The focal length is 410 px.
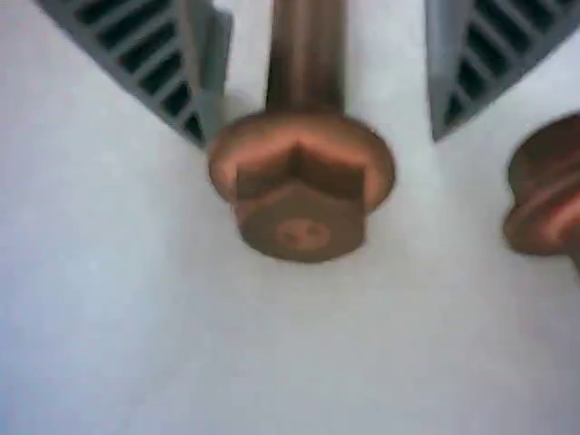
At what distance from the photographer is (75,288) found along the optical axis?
13.7 centimetres

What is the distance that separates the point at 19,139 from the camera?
116mm

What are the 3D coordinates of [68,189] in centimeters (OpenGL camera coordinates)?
(-6.3, 0.7, -12.3)

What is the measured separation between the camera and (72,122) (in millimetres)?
113

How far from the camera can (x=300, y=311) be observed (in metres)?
0.134

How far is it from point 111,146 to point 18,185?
33mm

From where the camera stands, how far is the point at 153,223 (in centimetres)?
12.6

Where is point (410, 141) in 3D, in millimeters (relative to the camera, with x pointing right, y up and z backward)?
(34, 19, -109)

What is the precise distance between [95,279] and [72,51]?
2.78 inches

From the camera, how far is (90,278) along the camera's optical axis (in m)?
0.135

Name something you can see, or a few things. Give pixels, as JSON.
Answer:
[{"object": "copper bolt", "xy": [304, 181]}]

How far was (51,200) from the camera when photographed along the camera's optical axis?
12.5cm

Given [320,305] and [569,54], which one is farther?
[320,305]

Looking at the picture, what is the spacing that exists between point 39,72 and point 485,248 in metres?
0.130

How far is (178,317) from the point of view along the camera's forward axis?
13.9cm
